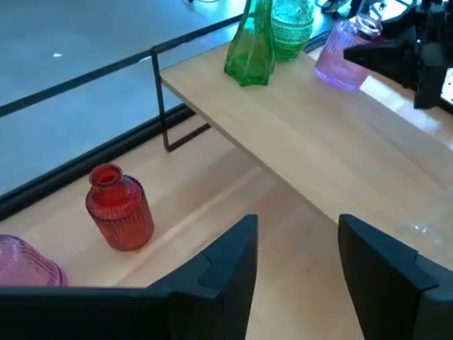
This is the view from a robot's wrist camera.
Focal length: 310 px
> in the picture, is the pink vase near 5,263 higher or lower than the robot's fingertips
Lower
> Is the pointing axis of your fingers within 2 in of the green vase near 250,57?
No
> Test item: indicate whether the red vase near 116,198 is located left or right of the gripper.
left
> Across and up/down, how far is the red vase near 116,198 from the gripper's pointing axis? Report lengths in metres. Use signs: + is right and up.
-0.166, -0.075
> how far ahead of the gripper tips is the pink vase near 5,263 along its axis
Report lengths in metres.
0.119
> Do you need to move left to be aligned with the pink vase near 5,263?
Yes
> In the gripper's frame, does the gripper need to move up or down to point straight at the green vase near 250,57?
up
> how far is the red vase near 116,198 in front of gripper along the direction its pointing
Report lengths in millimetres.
185
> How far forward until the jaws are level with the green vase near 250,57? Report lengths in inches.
11.4
